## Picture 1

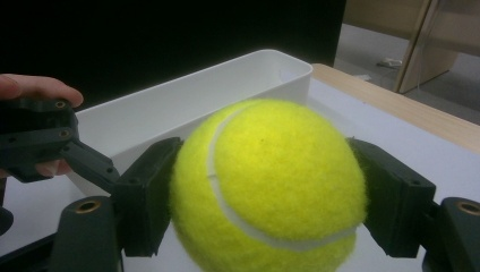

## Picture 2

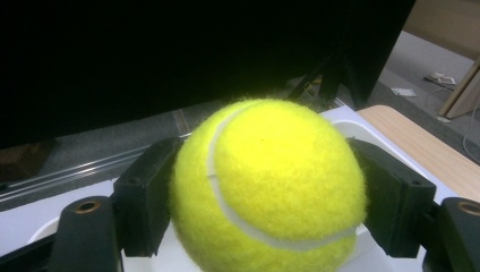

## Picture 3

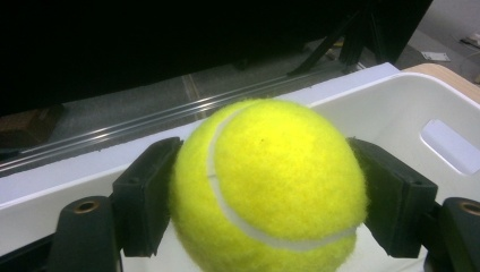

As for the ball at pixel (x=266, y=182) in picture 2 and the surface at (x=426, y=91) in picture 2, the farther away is the surface at (x=426, y=91) in picture 2.
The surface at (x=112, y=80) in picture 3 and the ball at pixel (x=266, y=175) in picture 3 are 1.115m apart.
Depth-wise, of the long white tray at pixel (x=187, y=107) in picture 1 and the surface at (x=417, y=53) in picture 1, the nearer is the long white tray at pixel (x=187, y=107) in picture 1.
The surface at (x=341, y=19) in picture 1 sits 1.280m from the camera.
